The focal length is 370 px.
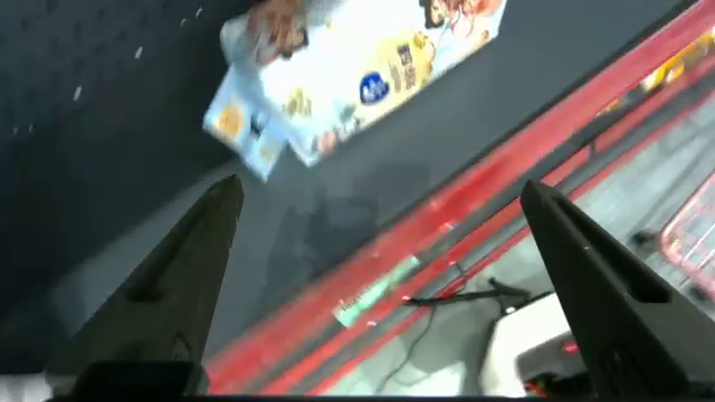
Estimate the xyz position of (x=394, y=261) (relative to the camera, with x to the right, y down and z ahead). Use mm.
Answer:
(31, 43, 291)

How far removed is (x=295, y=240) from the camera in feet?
0.993

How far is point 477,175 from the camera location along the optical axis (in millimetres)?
296

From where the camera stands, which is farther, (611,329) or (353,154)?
(353,154)

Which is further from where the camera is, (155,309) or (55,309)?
(55,309)

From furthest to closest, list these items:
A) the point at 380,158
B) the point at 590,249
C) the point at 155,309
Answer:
the point at 380,158 > the point at 590,249 > the point at 155,309

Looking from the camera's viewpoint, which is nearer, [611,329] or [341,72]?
[611,329]

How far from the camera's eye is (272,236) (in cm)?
30.8

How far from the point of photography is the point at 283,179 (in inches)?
12.61

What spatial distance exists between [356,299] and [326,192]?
9.2 cm

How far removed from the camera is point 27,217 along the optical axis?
356mm

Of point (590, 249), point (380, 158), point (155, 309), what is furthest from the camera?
point (380, 158)

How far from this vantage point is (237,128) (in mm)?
256

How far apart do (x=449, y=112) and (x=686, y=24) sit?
20.4 centimetres

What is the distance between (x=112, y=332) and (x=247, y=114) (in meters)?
0.208

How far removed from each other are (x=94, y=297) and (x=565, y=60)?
457mm

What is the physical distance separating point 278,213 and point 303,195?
2.6cm

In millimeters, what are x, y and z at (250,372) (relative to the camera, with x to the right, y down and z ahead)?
(-85, 132, 294)

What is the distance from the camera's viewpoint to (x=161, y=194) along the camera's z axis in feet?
1.120

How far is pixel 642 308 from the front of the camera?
0.080m

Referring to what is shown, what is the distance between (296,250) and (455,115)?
173 millimetres

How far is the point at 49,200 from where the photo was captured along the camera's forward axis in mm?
358

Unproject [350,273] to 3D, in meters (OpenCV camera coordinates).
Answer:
(-0.005, 0.051, 0.289)
